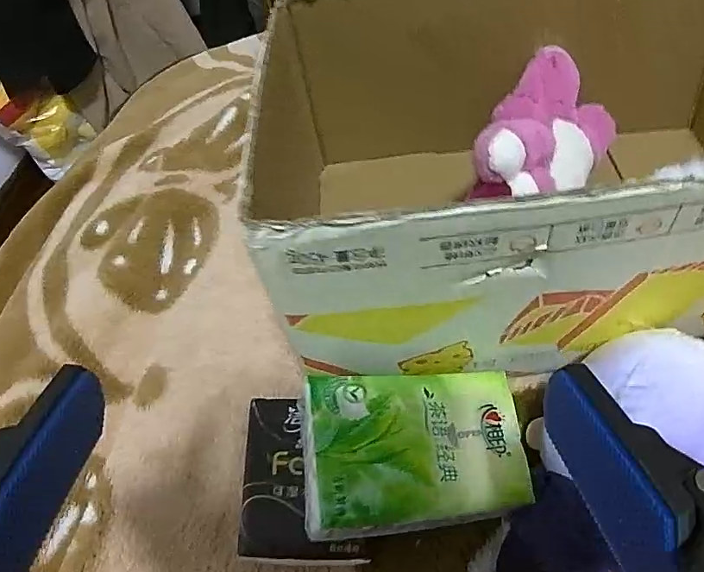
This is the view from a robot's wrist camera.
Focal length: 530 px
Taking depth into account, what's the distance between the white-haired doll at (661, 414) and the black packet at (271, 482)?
Approximately 13.4 cm.
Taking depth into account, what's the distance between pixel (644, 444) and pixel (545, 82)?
Approximately 19.5 cm.
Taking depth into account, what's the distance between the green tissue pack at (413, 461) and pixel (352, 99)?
Approximately 18.0 cm.
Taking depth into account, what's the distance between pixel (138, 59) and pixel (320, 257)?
Approximately 99.3 cm.
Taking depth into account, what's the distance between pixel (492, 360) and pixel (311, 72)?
Approximately 15.9 cm.
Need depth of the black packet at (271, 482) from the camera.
Approximately 18.4 cm.
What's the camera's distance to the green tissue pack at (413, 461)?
Approximately 16.3 cm.
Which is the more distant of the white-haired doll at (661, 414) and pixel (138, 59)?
Pixel (138, 59).
